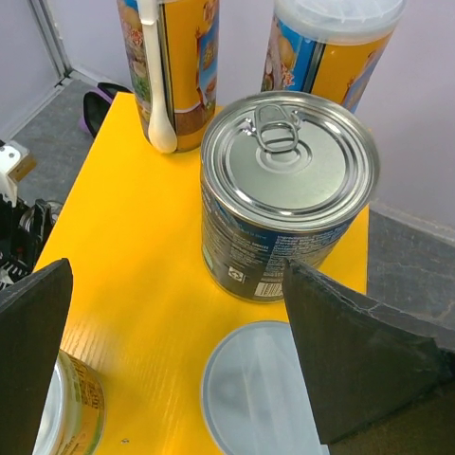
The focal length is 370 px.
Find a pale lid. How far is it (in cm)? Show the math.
Location: (324, 21)
Edge pixels: (282, 22), (396, 22)
Size in pixels = 396 - 282 = 114 px
True size ≈ 5.5 cm
Depth = focal length * true size / size in pixels = 370 * 5.5 / 114 = 17.9 cm
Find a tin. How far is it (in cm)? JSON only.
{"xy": [290, 165], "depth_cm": 18.2}
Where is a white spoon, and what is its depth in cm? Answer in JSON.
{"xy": [162, 135], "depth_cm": 29.1}
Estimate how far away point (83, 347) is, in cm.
24.9
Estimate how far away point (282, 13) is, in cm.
18.6
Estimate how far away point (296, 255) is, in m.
0.185
